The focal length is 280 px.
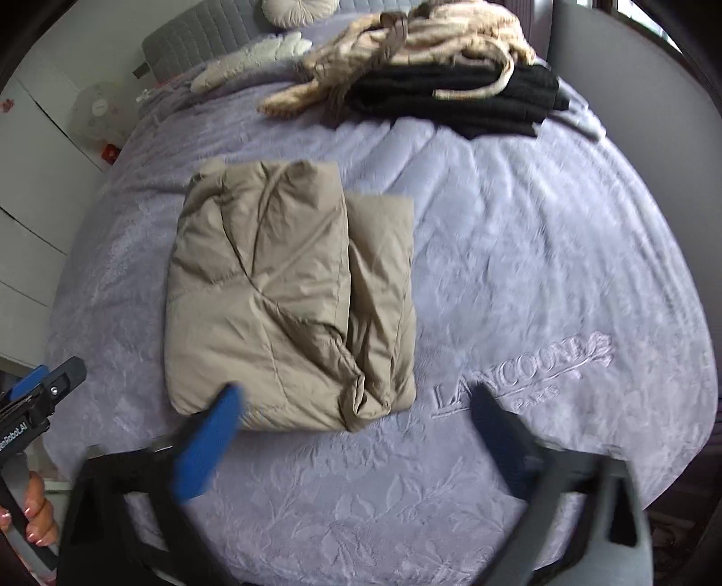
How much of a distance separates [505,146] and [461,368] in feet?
1.224

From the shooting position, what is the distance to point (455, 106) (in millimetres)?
351

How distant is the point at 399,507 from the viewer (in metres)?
0.226

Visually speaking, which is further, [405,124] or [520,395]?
[405,124]

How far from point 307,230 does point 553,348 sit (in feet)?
1.023

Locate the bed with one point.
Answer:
(519, 253)

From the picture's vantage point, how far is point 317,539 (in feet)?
0.710

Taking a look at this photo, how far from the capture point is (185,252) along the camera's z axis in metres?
0.237

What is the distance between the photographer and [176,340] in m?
0.209

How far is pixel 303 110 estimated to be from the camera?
46.7cm

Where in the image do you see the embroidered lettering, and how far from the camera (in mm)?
[524, 370], 273 mm

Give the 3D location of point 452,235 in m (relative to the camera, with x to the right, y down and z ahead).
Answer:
(0.113, -0.081, 0.315)

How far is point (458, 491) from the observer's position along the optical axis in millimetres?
226

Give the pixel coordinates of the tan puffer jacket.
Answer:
[289, 307]

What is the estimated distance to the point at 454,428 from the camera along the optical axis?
10.03 inches

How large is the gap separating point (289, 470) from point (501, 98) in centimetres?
64.2

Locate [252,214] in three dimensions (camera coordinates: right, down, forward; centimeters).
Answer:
(-9.9, -8.3, 23.7)

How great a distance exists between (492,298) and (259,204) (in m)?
0.268
